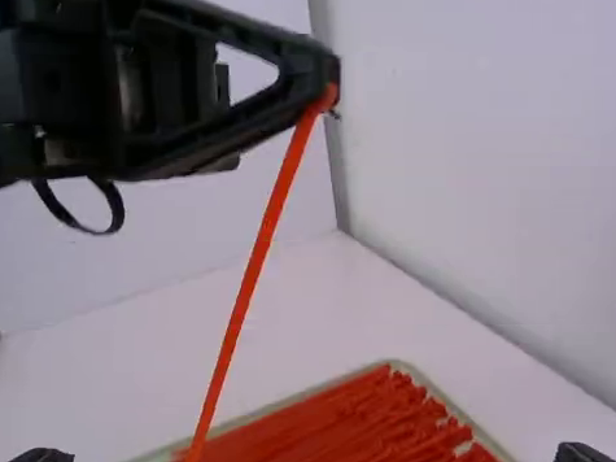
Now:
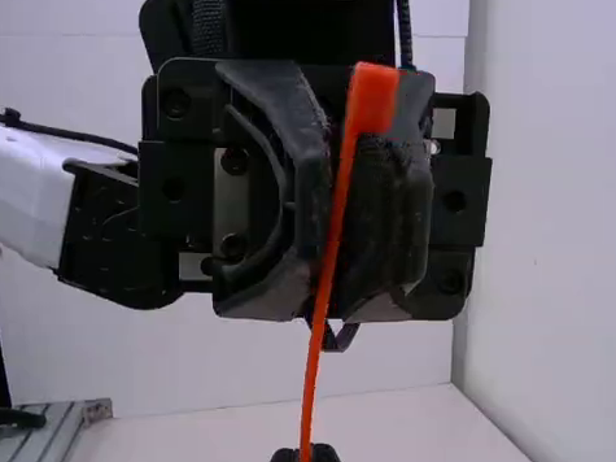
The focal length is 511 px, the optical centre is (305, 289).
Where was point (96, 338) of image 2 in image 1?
out of view
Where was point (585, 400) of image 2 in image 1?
[454, 212]
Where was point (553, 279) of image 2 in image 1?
[412, 102]
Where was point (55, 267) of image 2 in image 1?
moved
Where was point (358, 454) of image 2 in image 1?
[260, 311]
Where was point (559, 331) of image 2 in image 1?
[425, 153]
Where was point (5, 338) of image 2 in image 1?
out of view
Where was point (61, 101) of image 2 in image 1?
out of view
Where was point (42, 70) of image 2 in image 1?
out of view
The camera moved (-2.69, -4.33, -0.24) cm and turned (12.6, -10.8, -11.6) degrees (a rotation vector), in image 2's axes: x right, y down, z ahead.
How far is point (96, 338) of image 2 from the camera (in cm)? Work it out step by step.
Same point in image 1: out of view, so can't triangulate
Depth by eye ≈ 83.3 cm
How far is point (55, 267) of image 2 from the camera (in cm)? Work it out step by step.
Same point in image 1: it moved, so can't triangulate
Depth by eye ≈ 23.4 cm
